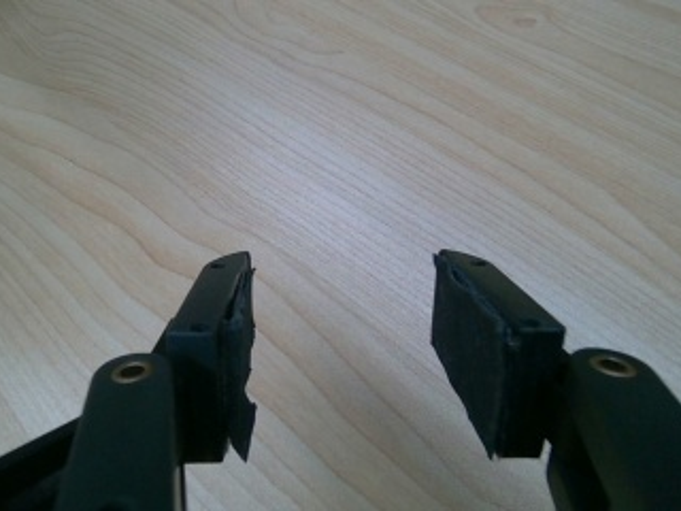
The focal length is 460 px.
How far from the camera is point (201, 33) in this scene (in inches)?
9.05

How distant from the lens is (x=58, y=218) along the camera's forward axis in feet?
0.604

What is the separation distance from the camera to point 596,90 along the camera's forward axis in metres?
0.200

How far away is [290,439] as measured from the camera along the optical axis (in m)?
0.144

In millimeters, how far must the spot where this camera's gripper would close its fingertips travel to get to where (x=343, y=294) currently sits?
52

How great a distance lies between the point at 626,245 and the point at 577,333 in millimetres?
39

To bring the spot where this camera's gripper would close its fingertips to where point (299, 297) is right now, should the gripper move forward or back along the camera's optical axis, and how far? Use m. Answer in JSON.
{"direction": "forward", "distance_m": 0.052}

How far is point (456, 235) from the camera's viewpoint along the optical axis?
0.569ft

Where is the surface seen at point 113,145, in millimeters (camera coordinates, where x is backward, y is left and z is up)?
(-200, 102, 49)

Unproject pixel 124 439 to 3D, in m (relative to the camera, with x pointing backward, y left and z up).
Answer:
(-0.053, 0.026, -0.022)

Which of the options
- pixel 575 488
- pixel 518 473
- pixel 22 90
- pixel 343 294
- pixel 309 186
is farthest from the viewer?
pixel 22 90

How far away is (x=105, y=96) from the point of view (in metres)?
0.214

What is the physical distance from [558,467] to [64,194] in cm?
20.0

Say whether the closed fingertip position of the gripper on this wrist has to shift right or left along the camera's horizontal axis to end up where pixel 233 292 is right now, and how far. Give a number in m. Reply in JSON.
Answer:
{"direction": "left", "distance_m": 0.020}

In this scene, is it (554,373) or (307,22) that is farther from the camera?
(307,22)

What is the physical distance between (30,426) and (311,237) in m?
0.117

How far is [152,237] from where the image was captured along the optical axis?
178 mm

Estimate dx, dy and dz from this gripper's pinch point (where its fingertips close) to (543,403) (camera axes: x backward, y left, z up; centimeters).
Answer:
(3.8, -3.1, -1.7)

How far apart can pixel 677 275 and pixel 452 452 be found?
98 millimetres

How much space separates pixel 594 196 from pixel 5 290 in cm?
22.8

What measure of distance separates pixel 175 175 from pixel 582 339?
16.4cm

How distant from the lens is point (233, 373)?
7.6 cm

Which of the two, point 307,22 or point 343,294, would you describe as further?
point 307,22

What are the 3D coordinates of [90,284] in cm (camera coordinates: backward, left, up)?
(-17.0, 9.6, -1.1)

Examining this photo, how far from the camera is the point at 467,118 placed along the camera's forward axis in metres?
0.197

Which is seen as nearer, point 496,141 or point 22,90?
point 496,141

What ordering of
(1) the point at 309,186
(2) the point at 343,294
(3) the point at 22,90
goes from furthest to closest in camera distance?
(3) the point at 22,90 → (1) the point at 309,186 → (2) the point at 343,294
